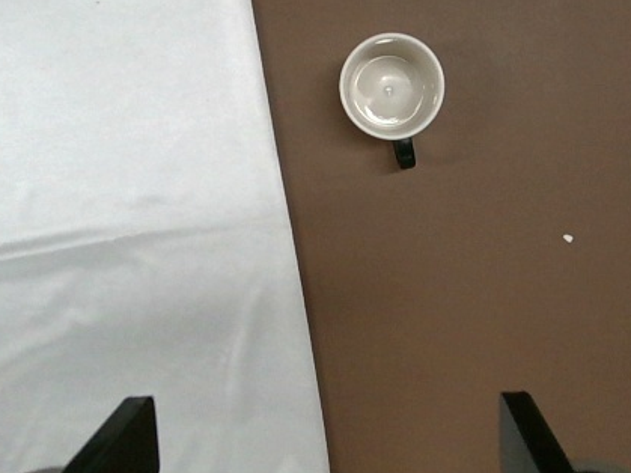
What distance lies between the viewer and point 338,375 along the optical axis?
0.657 m

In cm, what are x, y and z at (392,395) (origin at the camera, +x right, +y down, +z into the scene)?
(8.6, 17.5, 65.6)

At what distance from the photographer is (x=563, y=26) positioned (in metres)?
0.560

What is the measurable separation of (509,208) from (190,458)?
1.486ft

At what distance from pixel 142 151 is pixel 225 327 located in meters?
0.209

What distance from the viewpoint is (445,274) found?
0.623m

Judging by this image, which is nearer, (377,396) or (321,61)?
(321,61)

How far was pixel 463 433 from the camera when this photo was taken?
2.154ft

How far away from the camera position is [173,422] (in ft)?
2.249

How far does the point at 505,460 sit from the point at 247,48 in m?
0.531

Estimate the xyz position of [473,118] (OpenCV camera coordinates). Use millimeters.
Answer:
(165, -123, 588)

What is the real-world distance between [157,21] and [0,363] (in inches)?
16.39

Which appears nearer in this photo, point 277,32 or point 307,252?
point 277,32

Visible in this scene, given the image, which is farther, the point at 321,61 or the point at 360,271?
the point at 360,271

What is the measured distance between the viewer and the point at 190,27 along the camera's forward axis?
0.597 metres

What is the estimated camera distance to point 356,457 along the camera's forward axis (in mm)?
674

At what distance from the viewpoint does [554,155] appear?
587mm

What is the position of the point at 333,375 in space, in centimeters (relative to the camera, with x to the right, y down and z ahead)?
(2.1, 15.3, 65.7)

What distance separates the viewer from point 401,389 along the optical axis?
25.72 inches

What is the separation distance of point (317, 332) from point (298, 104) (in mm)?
246

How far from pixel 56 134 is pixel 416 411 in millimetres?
491
